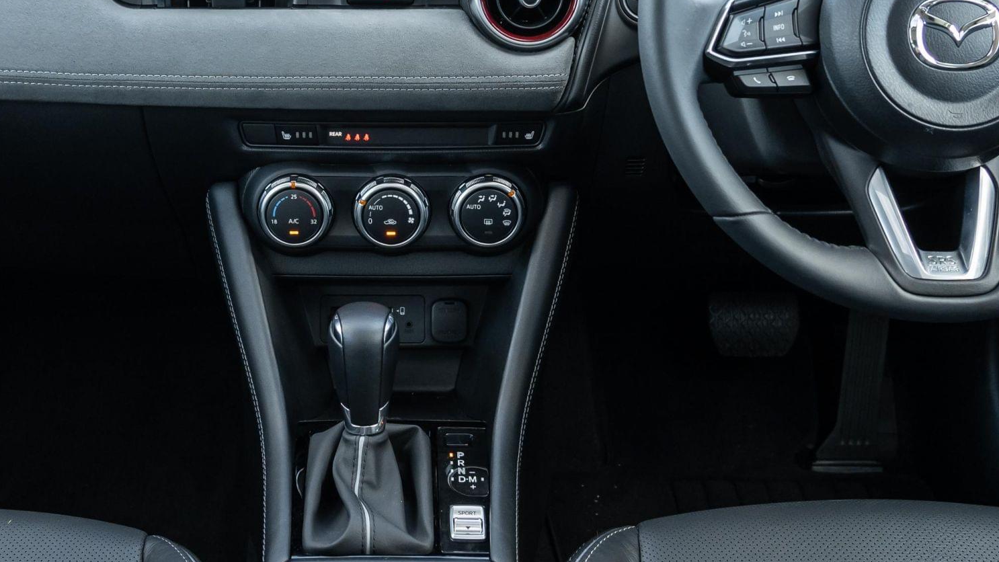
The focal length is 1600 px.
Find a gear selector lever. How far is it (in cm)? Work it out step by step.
Location: (366, 451)
Opposite edges: (362, 302), (370, 552)
Size in pixels = sqrt((370 - 362)**2 + (552 - 302)**2) = 250 px
Physical size ~ 18.7 cm
Depth = focal length * physical size / size in pixels = 1600 * 18.7 / 250 = 119.7 cm
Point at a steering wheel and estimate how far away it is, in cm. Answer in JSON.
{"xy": [940, 44], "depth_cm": 92.6}
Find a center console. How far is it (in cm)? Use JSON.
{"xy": [392, 425], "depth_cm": 127.9}
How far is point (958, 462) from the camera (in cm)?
150.8
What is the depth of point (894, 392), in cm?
158.9
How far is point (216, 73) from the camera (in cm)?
120.0
